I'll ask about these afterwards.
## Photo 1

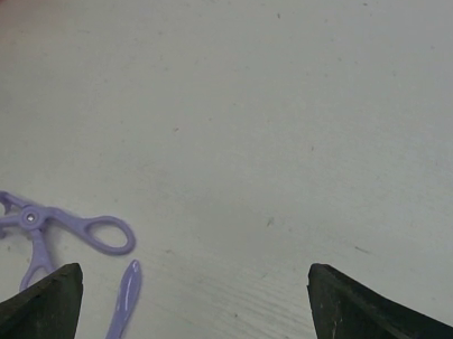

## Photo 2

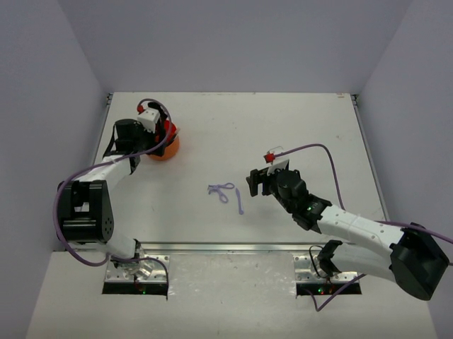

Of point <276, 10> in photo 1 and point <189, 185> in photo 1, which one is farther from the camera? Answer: point <276, 10> in photo 1
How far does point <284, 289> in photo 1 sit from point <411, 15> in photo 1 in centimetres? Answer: 25.5 cm
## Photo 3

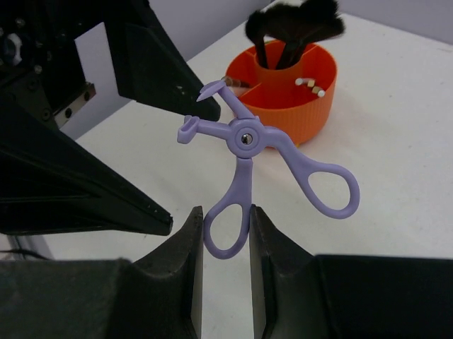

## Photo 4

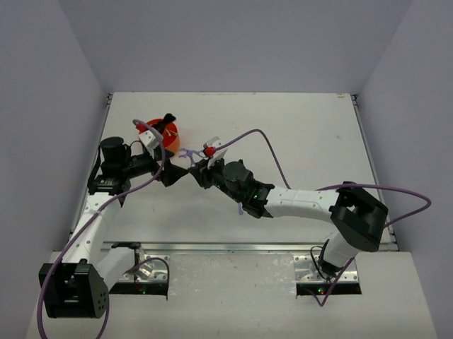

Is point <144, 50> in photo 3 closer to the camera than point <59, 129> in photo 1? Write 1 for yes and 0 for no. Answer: 1
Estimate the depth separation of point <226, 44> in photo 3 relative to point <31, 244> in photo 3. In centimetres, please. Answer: 19.7 cm
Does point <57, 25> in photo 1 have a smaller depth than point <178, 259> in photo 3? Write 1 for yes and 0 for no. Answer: 0
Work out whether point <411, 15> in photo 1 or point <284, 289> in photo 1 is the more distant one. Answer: point <411, 15> in photo 1
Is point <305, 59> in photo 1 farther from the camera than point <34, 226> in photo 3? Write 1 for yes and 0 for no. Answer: 1
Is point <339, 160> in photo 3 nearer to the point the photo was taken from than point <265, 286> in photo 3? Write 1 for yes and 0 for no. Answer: 0
